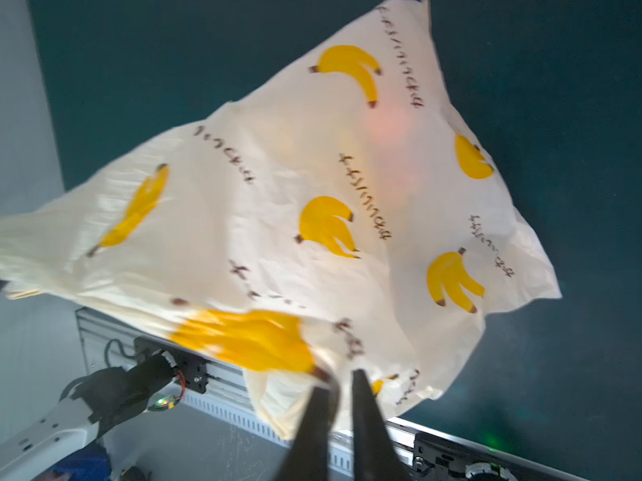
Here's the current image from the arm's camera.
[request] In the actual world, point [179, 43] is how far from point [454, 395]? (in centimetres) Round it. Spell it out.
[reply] sixty-four centimetres
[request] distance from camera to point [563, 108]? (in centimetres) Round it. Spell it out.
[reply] twenty-four centimetres
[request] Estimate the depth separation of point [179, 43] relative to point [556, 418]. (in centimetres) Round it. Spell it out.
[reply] fourteen centimetres
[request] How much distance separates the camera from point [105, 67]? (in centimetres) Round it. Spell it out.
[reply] fifty-three centimetres
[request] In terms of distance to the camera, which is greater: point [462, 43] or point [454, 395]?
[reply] point [454, 395]
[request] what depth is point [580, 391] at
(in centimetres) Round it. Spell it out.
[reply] twenty-eight centimetres
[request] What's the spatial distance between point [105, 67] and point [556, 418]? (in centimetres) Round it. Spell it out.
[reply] eighty-seven centimetres
